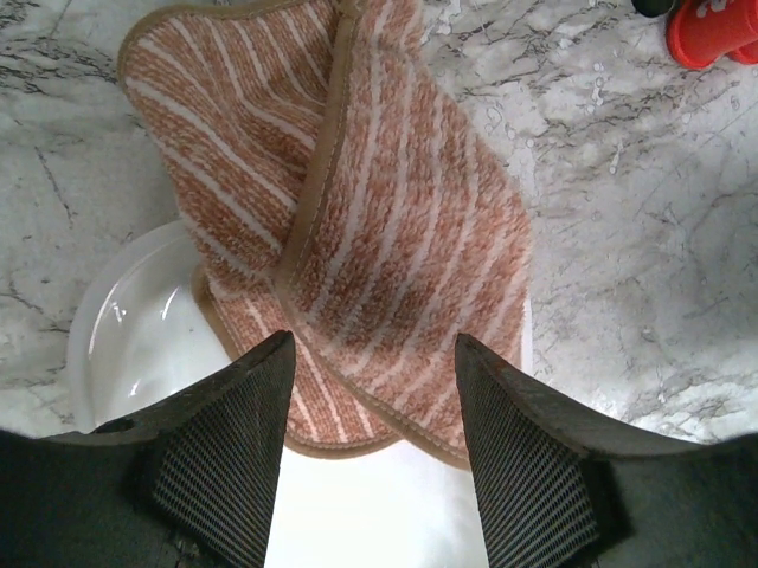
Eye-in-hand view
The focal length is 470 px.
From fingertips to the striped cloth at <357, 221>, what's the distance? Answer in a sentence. The distance separating the striped cloth at <357, 221> from the fingertips is 1.5 in.
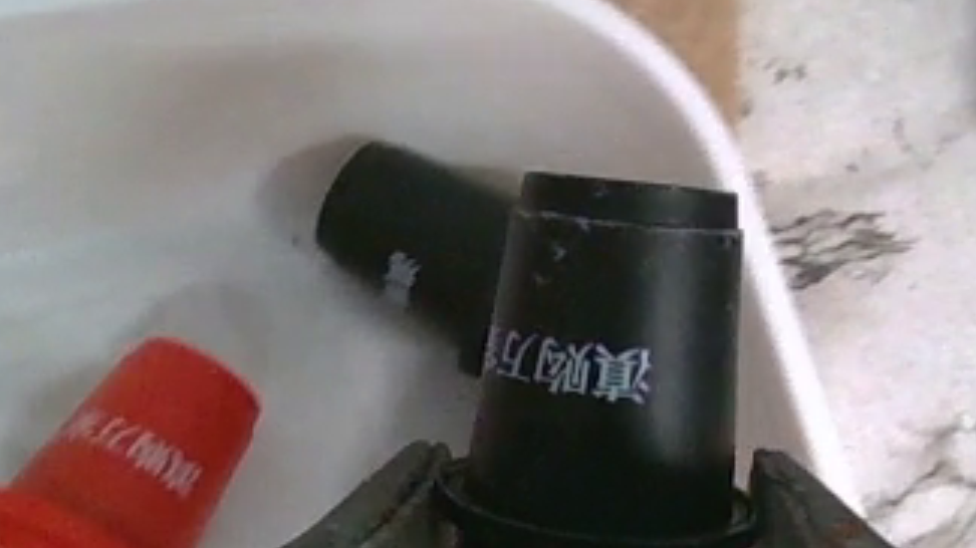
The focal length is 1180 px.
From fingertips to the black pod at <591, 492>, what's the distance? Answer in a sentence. The distance separating the black pod at <591, 492> from the fingertips is 1.2 in.
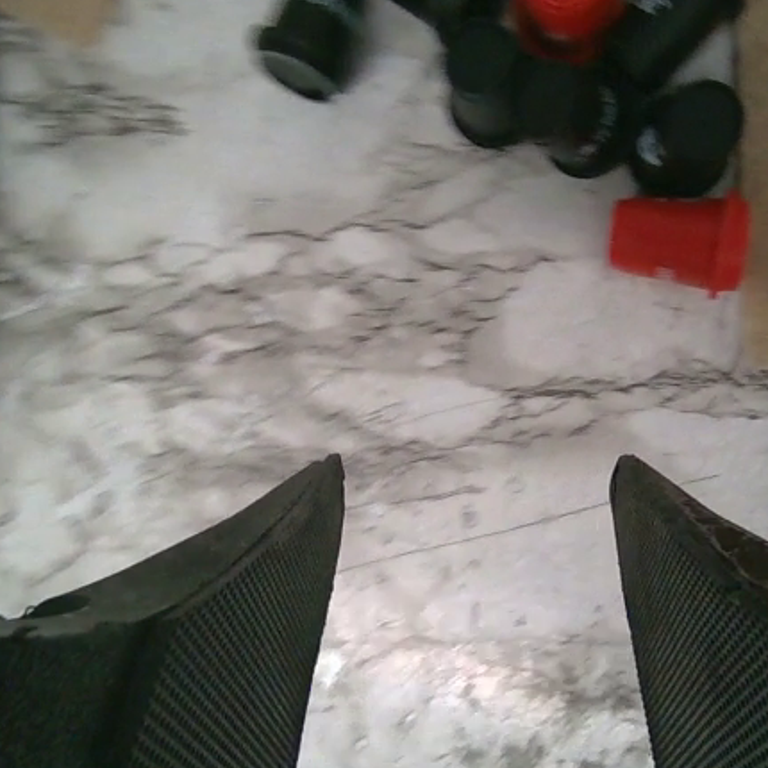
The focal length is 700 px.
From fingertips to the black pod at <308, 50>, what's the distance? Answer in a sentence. The distance separating the black pod at <308, 50> from the fingertips is 6.5 in.
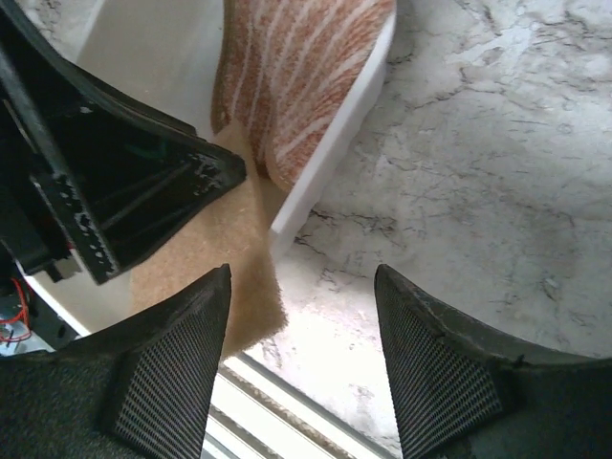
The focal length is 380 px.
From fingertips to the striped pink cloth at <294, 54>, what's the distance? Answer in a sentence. The distance separating the striped pink cloth at <294, 54> from the fingertips is 4.3 in.
